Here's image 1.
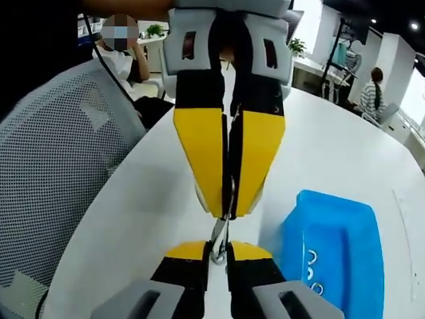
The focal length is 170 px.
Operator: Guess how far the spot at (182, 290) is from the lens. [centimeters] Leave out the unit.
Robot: 5.0
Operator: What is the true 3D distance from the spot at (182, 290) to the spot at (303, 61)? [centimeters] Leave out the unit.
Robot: 253.4
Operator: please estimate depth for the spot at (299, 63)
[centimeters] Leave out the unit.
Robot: 157.5
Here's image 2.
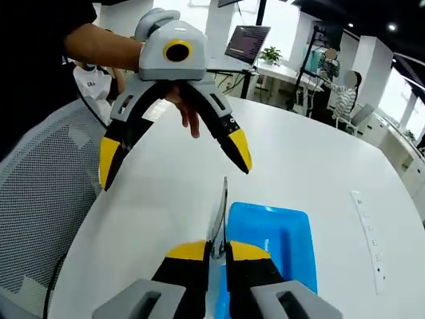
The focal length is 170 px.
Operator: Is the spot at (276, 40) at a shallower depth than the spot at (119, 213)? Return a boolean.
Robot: false
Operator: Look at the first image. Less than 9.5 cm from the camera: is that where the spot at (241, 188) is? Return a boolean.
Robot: true
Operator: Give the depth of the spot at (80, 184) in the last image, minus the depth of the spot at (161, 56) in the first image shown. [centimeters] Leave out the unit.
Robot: 16.3
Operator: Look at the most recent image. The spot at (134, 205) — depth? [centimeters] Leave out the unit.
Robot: 25.3
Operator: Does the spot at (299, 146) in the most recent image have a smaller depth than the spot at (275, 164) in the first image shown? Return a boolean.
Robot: false
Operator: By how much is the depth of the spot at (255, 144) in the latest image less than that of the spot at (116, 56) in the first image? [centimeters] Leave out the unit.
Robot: 24.8
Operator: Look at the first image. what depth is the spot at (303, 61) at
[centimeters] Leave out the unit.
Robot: 176.9
